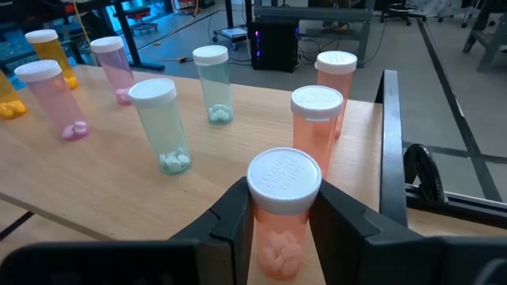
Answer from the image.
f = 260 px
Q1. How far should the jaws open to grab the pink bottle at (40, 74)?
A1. Approx. 2.6 centimetres.

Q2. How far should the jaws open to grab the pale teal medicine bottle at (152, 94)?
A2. Approx. 2.3 centimetres.

